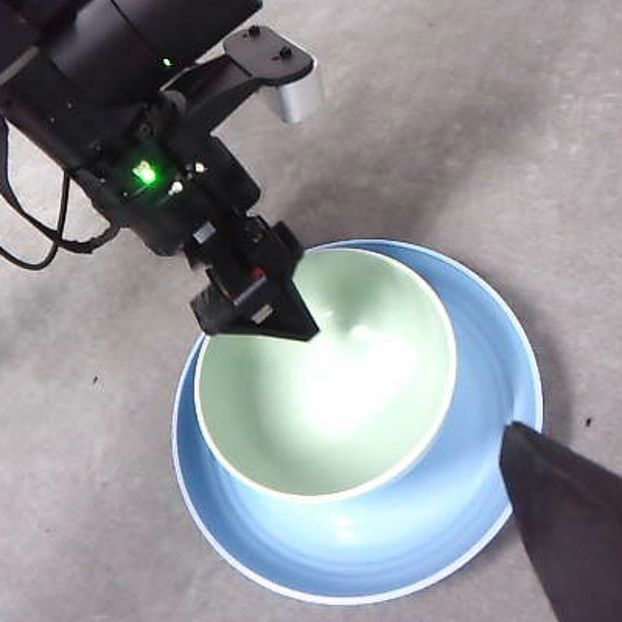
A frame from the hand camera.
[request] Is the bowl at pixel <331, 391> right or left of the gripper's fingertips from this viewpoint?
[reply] right
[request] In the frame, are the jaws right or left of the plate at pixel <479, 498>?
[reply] left
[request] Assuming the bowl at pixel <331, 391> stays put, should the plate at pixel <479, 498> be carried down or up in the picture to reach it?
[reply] up
